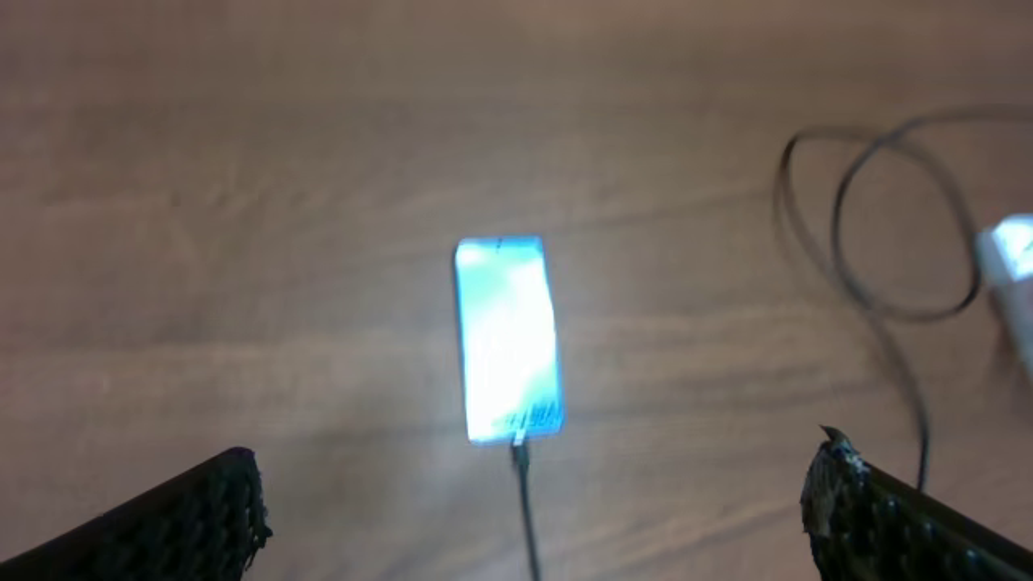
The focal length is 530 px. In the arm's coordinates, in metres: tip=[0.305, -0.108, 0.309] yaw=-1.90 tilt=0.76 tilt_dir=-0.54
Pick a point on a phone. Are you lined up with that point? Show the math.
Phone: pixel (507, 321)
Spot straight below the gripper: (430, 450)
Gap right in the image ≈ 0.056 m
Gap up in the image ≈ 0.100 m
Image right, in the arm's axes = (cos(yaw), sin(yaw)) = (cos(-1.90), sin(-1.90)) = (-0.323, -0.946)
Image up, in the arm's axes = (-sin(yaw), cos(yaw)) = (0.946, -0.323)
Move = gap right × image right + gap up × image up = 0.056 × (-0.323, -0.946) + 0.100 × (0.946, -0.323) = (0.077, -0.085) m
Goal = tip + move = (0.305, -0.108) + (0.077, -0.085) = (0.382, -0.193) m
Length of the move = √(0.077² + (-0.085)²) = 0.115 m
Lined up (within 0.02 m)? 0.115 ≥ 0.02, so no
